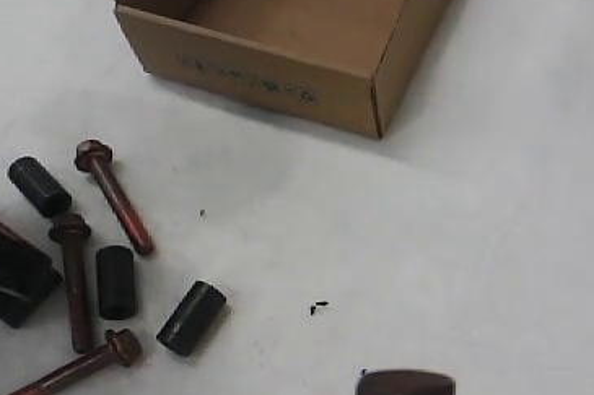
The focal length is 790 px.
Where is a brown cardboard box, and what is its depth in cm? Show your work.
Location: (251, 73)
Endpoints: (119, 25), (438, 25)
Span in pixels = 438 - 119 = 319 px
Real span ≈ 17.2 cm
Distance = focal length · real span / span in pixels = 790 · 17.2 / 319 = 42.6 cm
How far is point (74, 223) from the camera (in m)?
0.400
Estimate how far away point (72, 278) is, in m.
0.389
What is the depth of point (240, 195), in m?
0.417
